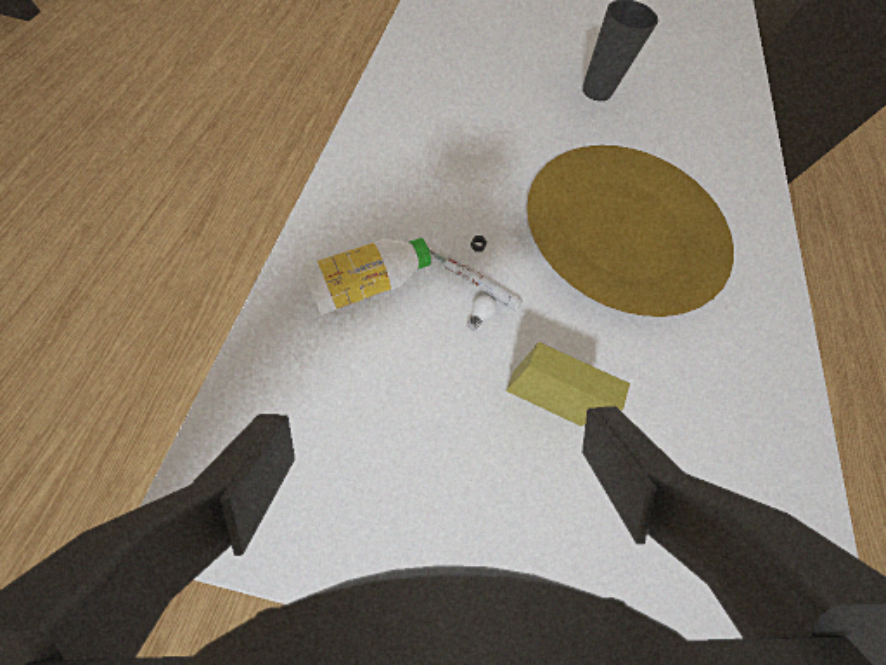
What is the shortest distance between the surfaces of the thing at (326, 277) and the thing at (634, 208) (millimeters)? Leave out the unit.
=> 124
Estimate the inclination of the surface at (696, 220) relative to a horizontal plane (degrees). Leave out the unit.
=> 13
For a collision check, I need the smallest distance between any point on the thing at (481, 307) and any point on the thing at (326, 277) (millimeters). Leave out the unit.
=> 59
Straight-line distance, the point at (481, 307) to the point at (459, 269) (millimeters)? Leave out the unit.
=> 55
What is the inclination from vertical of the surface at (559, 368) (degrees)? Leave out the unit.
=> 89
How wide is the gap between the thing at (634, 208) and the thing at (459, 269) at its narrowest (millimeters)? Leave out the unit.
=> 51
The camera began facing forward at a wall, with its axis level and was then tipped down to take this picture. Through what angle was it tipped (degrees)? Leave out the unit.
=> 66
